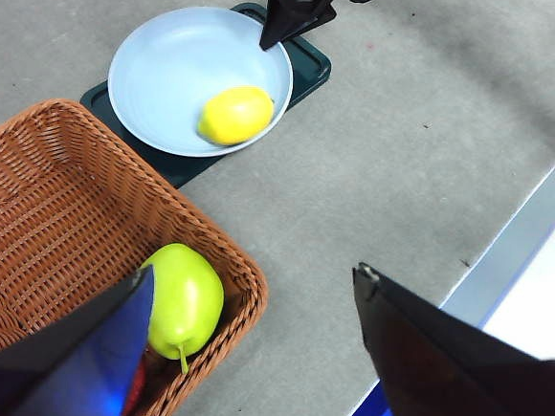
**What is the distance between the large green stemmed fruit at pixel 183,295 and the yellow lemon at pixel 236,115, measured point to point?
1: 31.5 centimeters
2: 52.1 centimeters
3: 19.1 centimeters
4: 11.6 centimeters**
3

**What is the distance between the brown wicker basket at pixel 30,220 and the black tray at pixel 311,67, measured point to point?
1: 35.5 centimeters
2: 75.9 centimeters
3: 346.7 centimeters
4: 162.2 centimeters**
1

